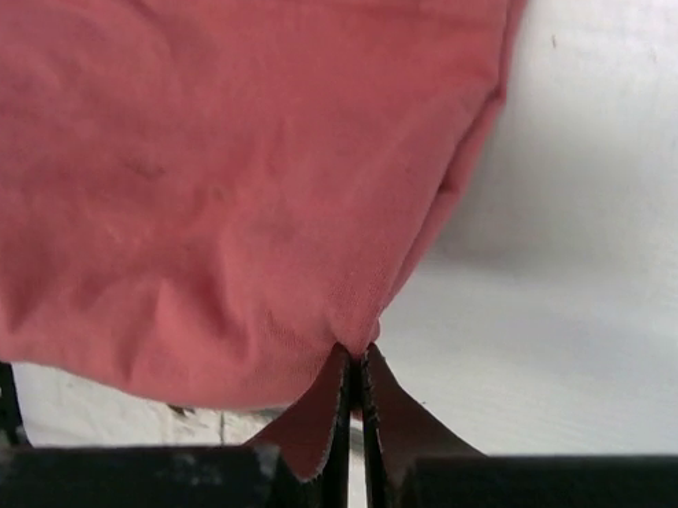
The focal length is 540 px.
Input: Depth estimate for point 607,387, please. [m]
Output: about 0.224 m
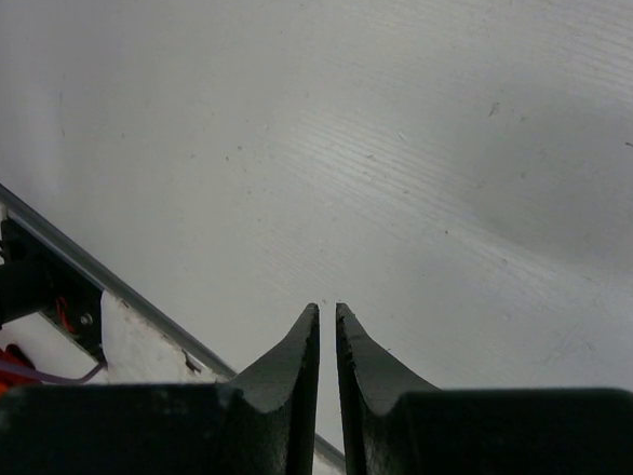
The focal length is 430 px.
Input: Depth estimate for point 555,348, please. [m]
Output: about 0.215 m
